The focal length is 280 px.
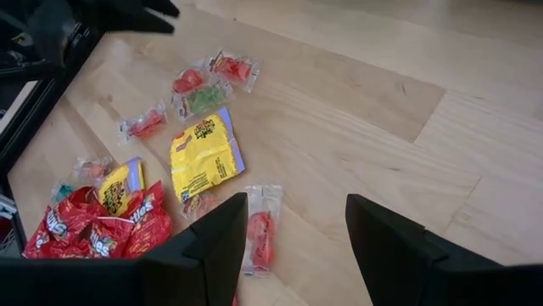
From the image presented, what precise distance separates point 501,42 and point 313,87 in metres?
0.140

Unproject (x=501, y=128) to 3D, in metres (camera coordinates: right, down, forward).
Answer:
(0.150, -0.017, 0.177)

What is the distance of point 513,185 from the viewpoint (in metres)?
0.165

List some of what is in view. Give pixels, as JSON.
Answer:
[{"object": "clear-wrapped red sweet", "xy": [260, 229]}]

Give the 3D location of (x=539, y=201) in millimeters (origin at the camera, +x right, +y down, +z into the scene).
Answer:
(154, 27, 157)

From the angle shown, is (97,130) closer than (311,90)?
No

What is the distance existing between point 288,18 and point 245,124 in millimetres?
130

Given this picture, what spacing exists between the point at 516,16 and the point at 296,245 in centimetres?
23.1

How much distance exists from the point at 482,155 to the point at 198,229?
189 mm

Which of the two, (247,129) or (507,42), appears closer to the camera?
(507,42)

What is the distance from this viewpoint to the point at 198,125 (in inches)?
11.72

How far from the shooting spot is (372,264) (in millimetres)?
83

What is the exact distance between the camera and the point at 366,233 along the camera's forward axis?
8.8cm

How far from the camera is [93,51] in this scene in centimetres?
50.6

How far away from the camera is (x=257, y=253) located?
0.224 meters

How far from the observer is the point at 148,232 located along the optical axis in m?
0.273

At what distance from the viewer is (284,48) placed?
289 mm

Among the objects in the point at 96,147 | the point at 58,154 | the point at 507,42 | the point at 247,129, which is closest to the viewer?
the point at 507,42
